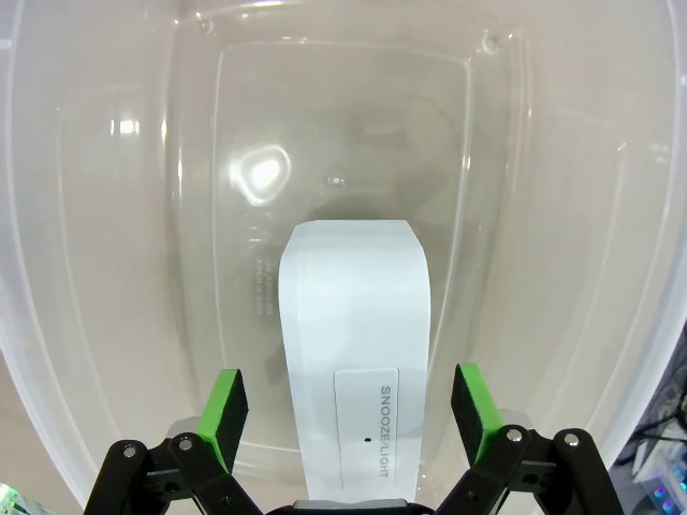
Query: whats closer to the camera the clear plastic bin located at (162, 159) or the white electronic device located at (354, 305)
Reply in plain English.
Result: I'd say the white electronic device.
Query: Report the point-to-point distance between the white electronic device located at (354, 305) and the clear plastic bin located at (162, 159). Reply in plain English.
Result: Around 12.4 cm.
